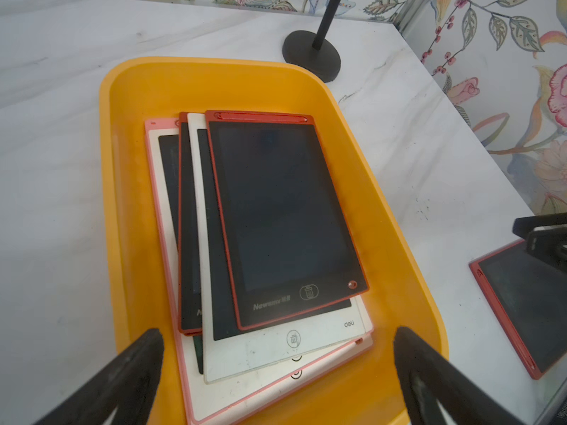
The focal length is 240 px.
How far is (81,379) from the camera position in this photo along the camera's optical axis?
18.1 cm

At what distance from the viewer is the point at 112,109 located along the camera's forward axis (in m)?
0.200

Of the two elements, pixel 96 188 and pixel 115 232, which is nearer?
pixel 115 232

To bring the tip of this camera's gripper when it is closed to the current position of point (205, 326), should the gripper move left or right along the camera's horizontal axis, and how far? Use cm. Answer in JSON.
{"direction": "left", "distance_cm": 6.1}

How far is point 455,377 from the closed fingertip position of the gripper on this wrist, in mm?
57

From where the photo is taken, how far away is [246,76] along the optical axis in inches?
10.92

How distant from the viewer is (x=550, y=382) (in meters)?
0.320

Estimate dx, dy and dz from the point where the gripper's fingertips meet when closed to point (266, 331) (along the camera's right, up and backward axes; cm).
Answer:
(-1.4, -4.8, -11.2)

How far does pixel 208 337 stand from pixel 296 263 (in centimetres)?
9.6

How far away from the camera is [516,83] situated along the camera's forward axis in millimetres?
498

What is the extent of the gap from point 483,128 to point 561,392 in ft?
1.597

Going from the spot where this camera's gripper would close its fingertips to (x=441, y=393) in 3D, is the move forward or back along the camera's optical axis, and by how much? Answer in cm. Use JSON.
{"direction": "back", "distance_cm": 2.6}

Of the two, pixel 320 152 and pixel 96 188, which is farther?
pixel 320 152

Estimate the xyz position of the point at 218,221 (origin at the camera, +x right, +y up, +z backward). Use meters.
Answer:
(-0.061, -0.008, -0.225)

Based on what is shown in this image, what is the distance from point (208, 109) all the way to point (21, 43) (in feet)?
0.760

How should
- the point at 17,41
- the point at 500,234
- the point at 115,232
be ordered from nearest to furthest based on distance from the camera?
the point at 115,232 < the point at 17,41 < the point at 500,234

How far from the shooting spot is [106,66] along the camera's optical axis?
0.297m

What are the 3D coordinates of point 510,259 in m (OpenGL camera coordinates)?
(0.360, -0.069, -0.385)

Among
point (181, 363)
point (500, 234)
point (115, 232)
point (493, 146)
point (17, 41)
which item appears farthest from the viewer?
point (493, 146)

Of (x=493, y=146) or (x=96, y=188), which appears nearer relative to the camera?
(x=96, y=188)

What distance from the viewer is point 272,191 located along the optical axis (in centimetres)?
25.4

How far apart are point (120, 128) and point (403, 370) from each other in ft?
0.866

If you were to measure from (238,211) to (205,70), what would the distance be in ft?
0.496

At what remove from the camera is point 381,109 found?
439 millimetres

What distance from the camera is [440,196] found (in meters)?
0.398

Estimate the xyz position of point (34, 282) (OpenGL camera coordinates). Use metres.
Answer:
(-0.205, -0.054, -0.194)

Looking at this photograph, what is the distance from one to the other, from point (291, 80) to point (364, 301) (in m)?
0.261
